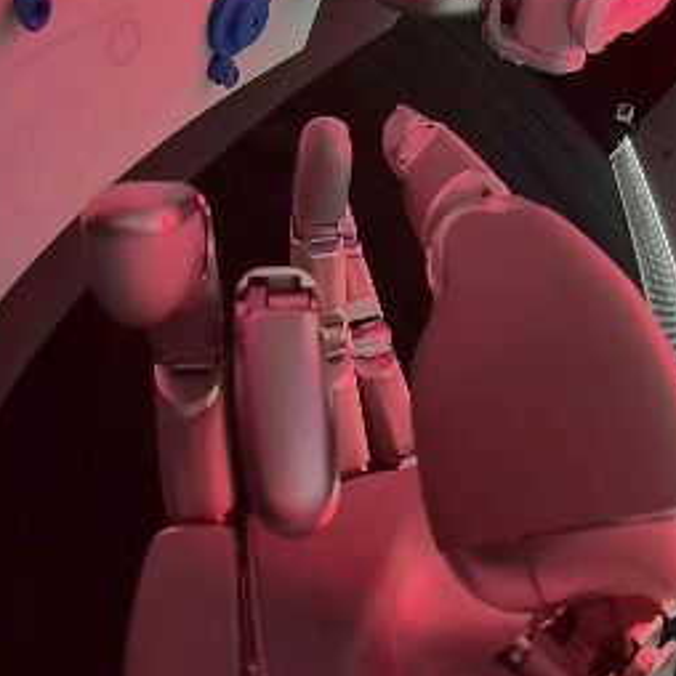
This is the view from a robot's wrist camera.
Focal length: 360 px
Looking through the camera, the point at (x=653, y=254) is about 4.9 feet away.
Looking through the camera, the point at (x=224, y=19) is about 0.7 feet away.
Looking through the camera, the point at (x=640, y=126) is about 6.1 feet away.
Looking through the camera, the point at (x=554, y=121) is about 5.6 feet away.
Looking through the camera, the point at (x=131, y=153) is about 0.8 feet away.
Looking through the camera, the point at (x=376, y=211) is about 2.6 feet away.
The estimated distance from the point at (x=224, y=19) to the point at (x=554, y=121) is 7.3 feet.
The range from the camera to the point at (x=578, y=86) is 6.3 feet.
